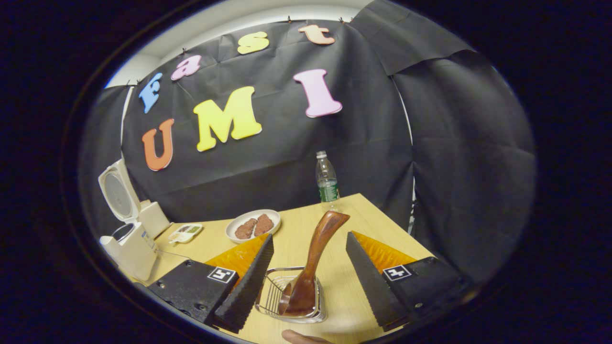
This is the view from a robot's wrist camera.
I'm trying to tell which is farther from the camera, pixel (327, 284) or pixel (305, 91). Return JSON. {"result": "pixel (305, 91)"}
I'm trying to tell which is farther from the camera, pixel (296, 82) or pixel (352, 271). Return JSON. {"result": "pixel (296, 82)"}
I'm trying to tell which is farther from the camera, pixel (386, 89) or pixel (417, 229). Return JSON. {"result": "pixel (417, 229)"}
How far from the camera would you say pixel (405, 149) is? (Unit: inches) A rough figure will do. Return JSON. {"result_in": 27}
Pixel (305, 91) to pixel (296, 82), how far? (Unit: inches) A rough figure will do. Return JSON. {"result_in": 3}
